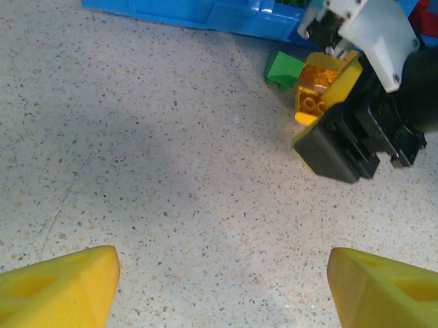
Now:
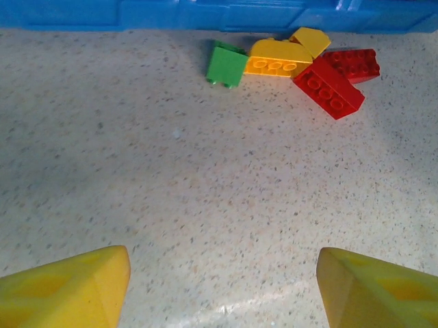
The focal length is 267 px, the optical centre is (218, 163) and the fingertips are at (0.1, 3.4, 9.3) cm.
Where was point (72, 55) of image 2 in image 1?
[159, 44]
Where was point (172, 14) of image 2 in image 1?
[250, 20]
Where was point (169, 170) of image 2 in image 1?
[229, 149]
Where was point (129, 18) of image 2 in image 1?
[215, 18]
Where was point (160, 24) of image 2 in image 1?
[237, 27]
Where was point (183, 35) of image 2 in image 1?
[247, 43]
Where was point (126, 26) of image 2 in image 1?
[210, 25]
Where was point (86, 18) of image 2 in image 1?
[182, 13]
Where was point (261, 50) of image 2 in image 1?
[314, 59]
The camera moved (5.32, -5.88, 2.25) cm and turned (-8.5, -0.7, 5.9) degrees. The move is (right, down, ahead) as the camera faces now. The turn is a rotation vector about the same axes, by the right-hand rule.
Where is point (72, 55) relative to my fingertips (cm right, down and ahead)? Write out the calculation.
Same point in image 1: (159, 44)
Lens distortion: small
Corrected for the turn = (159, 44) rotated by (8.5, 0.7, -5.9) degrees = (143, 1)
Parallax in x = 143 − 72 = 71 px
Pixels from centre = 143 − 218 = -75 px
Depth = (focal length × move right − pixels from centre × move ahead) ÷ parallax = (267 × 5.32 − (-75) × 2.25) ÷ 71 = (1420.44 − (-168.75)) ÷ 71 = 1589.19 ÷ 71 = 22.4 cm
Right of the camera ≈ -12.4 cm
Down from the camera ≈ -9.2 cm
From the fingertips = (right, down, depth) − fingertips = (-12.4, -9.2, 22.4) − (0.1, 3.4, 9.3) = (-12.5, -12.6, 13.1) cm
Between the fingers? no
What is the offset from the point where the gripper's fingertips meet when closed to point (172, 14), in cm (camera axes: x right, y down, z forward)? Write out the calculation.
Same point in image 1: (250, 20)
Lens distortion: small
Corrected for the turn = (250, 20) rotated by (8.5, 0.7, -5.9) degrees = (238, -39)
Parallax in x = 238 − 172 = 66 px
Pixels from centre = 238 − 218 = 20 px
Depth = (focal length × move right − pixels from centre × move ahead) ÷ parallax = (267 × 5.32 − 20 × 2.25) ÷ 66 = (1420.44 − 45) ÷ 66 = 1375.44 ÷ 66 = 20.8 cm
Right of the camera = (x − centre x) × depth ÷ focal length = (172 − 218) × 20.8 ÷ 267 = -3.6 cm
Down from the camera = (y − centre y) × depth ÷ focal length = (14 − 163) × 20.8 ÷ 267 = -11.6 cm
From the fingertips = (right, down, depth) − fingertips = (-3.6, -11.6, 20.8) − (0.1, 3.4, 9.3) = (-3.7, -15.0, 11.5) cm
Between the fingers? no
